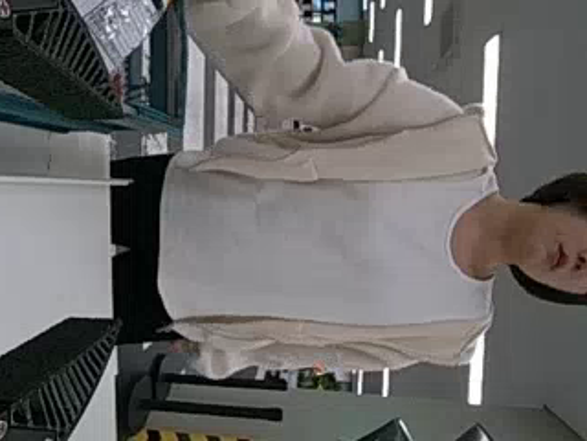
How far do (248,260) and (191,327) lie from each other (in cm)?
17.4

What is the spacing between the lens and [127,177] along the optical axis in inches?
29.05

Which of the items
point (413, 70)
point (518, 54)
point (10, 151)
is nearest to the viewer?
point (10, 151)

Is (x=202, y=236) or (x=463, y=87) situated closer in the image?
(x=202, y=236)

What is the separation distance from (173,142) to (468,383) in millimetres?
3804

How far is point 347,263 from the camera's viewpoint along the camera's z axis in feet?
2.21

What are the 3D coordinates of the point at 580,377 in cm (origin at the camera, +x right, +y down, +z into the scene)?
(175.1, 96.3, 256.5)

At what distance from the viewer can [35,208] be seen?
16.90 inches

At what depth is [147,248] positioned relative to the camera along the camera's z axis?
71.8 cm

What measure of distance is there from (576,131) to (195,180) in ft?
9.31

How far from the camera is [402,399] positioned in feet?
9.60

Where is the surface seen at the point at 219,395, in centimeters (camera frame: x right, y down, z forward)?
(-56.0, 131.7, 294.7)

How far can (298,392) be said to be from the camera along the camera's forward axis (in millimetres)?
2979

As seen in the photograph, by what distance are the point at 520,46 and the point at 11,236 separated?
13.107 ft

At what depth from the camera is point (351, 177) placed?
647mm

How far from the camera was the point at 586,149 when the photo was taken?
258.7cm

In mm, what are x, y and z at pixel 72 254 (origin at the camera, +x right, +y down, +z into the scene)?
(-290, 45, 500)

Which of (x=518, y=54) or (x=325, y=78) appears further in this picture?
(x=518, y=54)

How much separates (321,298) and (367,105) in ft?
1.07

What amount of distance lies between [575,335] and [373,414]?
1.37 metres

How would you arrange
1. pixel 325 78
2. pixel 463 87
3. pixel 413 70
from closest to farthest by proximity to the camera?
pixel 325 78, pixel 463 87, pixel 413 70

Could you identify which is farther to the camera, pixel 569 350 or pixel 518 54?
pixel 518 54

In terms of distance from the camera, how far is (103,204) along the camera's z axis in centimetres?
57.3
